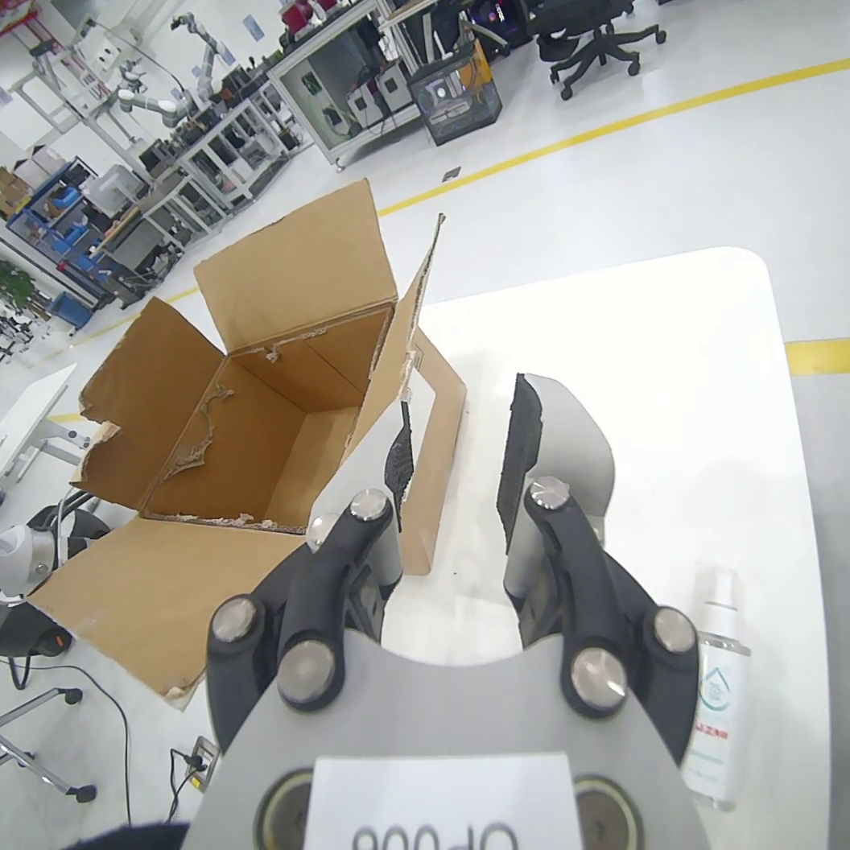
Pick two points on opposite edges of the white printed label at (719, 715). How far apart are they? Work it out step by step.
True size ≈ 8.9 cm
Endpoints: (707, 796), (729, 651)
Size in the image = √((729 - 707)² + (796 - 651)²) = 147 px
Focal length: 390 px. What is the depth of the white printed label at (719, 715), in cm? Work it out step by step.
Distance = focal length × true size / size in the image = 390 × 8.9 / 147 = 23.6 cm
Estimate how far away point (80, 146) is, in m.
4.395
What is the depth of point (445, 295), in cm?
170.8
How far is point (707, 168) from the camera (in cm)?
139.7
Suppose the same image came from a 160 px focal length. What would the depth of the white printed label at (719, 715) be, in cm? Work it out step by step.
Distance = focal length × true size / size in the image = 160 × 8.9 / 147 = 9.7 cm
